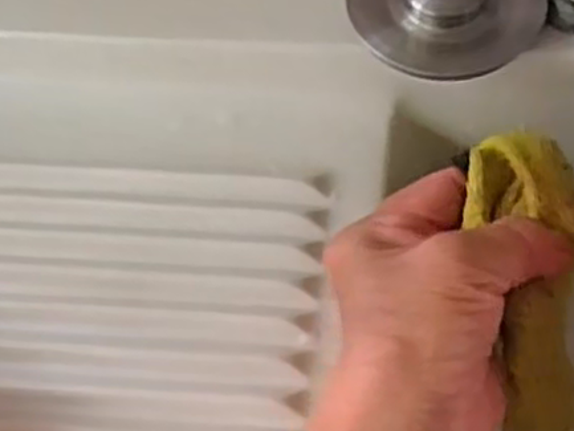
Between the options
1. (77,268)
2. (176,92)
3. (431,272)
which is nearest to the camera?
(431,272)

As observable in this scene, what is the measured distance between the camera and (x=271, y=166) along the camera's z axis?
0.403 metres

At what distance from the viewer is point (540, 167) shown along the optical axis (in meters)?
0.334

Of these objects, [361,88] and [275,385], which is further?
[361,88]

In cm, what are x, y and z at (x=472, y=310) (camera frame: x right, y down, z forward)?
(5.8, 3.0, 28.5)

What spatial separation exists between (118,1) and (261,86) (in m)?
0.111

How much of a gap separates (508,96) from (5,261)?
225mm

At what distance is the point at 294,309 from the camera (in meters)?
0.361

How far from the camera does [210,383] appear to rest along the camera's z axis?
34.5 centimetres

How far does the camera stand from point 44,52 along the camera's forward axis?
1.424ft

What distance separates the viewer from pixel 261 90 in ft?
1.403

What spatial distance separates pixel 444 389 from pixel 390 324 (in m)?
0.026

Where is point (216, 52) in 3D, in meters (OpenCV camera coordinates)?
(-0.033, -0.076, 0.439)

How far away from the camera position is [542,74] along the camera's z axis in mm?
402

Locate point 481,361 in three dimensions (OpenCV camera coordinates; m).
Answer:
(0.061, 0.046, 0.287)

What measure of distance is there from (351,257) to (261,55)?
0.153 metres

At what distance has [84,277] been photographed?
37.8 centimetres

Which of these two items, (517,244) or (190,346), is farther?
(190,346)

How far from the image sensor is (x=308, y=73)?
1.404ft

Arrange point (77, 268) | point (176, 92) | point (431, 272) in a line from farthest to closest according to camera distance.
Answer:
point (176, 92)
point (77, 268)
point (431, 272)

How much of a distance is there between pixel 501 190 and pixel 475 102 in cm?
8.8

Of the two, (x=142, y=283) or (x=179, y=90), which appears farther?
(x=179, y=90)
